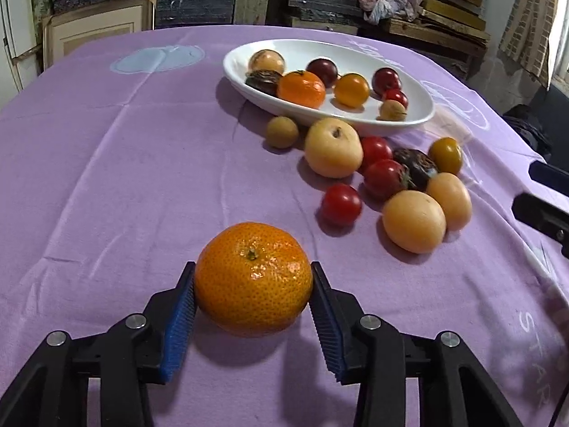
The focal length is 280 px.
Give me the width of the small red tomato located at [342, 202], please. around 0.026m
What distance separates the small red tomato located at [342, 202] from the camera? around 0.165m
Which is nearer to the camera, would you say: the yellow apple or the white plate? the yellow apple
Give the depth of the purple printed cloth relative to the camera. around 0.180m
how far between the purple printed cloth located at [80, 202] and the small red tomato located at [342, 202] around 0.184m
